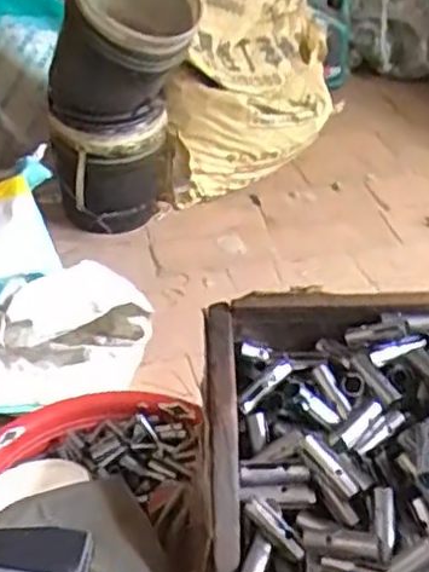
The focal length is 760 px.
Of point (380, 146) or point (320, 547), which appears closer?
point (320, 547)

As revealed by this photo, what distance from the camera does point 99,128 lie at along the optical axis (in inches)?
53.96

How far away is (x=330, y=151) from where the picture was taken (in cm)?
179.1

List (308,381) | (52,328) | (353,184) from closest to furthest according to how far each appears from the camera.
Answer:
(308,381) < (52,328) < (353,184)

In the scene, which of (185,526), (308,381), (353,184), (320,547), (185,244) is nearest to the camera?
(320,547)

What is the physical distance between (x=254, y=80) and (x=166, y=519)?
1384mm

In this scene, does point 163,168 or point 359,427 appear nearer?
point 359,427

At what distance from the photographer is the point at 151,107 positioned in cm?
137.1

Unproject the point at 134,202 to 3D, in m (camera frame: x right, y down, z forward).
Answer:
(-0.165, -0.172, 1.577)

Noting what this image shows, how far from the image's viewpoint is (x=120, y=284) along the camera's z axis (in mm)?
1058

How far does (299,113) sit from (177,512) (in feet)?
4.104

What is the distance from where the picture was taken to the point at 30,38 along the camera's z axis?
1547 mm

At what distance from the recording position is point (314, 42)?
1844 mm

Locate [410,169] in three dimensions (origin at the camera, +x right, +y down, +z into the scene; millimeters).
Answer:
(450, -267, 1768)

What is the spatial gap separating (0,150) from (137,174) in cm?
27.3

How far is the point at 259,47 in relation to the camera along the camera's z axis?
5.736 ft

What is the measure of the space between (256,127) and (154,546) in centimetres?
129.4

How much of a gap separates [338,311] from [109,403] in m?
0.575

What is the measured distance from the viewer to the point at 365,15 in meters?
2.247

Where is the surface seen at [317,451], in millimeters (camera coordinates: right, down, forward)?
(53, 86, 393)

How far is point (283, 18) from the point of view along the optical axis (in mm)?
1775

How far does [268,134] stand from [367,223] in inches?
11.29

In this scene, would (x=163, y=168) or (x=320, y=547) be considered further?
(x=163, y=168)
